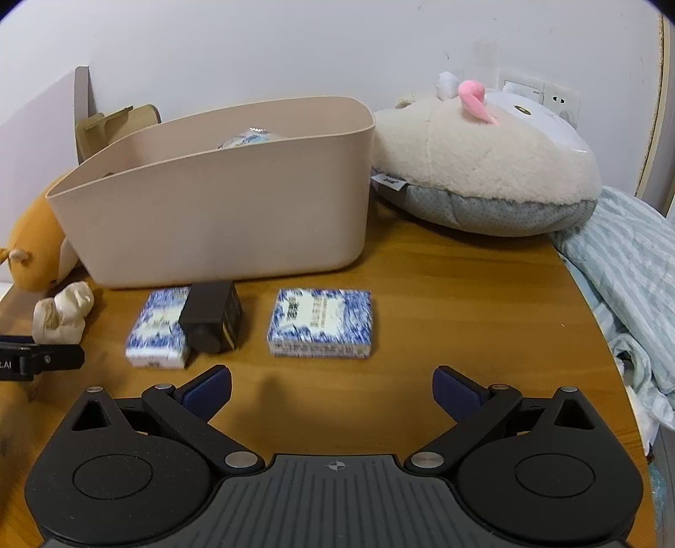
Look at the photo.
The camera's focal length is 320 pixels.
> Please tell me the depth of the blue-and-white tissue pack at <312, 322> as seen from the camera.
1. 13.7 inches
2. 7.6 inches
2
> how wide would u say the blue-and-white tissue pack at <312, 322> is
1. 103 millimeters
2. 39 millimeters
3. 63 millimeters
3
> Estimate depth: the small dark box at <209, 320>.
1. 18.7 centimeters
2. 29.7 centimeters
1
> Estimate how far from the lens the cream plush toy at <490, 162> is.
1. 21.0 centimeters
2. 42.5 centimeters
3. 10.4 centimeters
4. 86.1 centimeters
1
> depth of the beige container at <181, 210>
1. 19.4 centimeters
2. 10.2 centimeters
1
